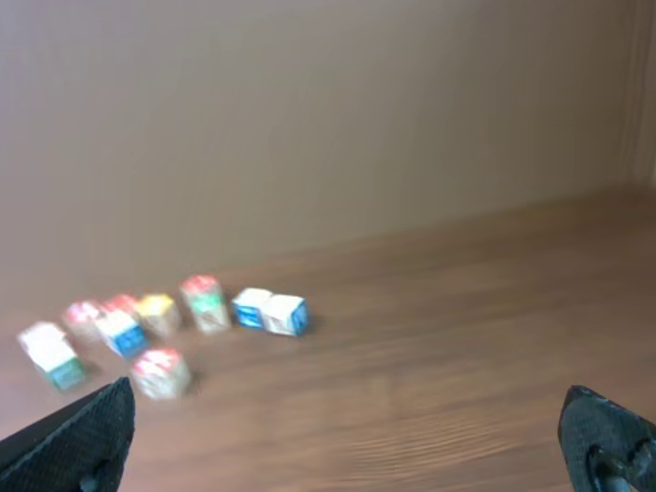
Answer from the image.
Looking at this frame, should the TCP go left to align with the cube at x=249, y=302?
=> yes
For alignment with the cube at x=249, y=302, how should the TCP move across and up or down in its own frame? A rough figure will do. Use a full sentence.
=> Aligning the claw with the cube at x=249, y=302 in the end effector's frame takes 106 millimeters left and 180 millimeters down.
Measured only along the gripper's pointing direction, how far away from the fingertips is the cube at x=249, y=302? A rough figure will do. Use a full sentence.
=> In the pointing direction, the distance still to close between the jaws and the cube at x=249, y=302 is 330 millimeters.
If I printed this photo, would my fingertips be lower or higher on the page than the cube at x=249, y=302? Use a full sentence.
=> The fingertips are lower in the photo.
